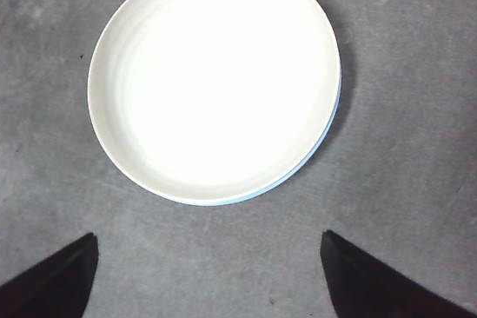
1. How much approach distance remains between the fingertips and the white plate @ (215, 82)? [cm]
23.3 cm in the pointing direction.
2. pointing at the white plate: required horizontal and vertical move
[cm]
Translate 0.4 cm to the right and 0.4 cm up.
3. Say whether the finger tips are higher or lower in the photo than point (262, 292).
In the photo, the finger tips appear higher than point (262, 292).
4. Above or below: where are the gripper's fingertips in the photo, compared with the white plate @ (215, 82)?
The gripper's fingertips appear below the white plate @ (215, 82) in the photo.
